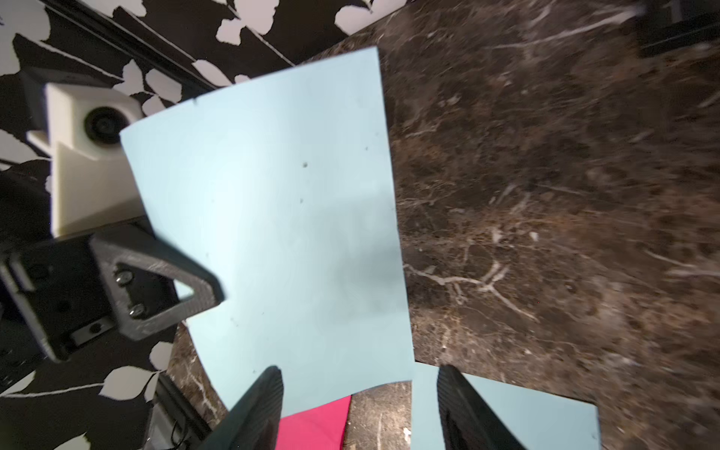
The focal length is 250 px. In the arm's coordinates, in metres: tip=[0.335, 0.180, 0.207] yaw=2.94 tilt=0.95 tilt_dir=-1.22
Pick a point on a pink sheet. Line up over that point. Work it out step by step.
Pink sheet: pixel (311, 430)
Going straight down, the gripper lands at: (475, 340)
Gap right in the picture: about -0.217 m
Gap up in the picture: about -0.116 m
Picture right, in the arm's axes = (cos(yaw), sin(yaw)) = (cos(2.94), sin(2.94)) = (-0.980, 0.200)
Picture up, in the arm's axes = (-sin(yaw), cos(yaw)) = (-0.200, -0.980)
Move = gap right * picture right + gap up * picture up = -0.217 * (-0.980, 0.200) + (-0.116) * (-0.200, -0.980) = (0.236, 0.070) m
Target = tip + move = (0.335, 0.180) + (0.236, 0.070) = (0.571, 0.250) m
Length of the move = sqrt(0.236^2 + 0.070^2) = 0.246 m
Lined up before moving (within 0.02 m)? 0.246 >= 0.02, so no
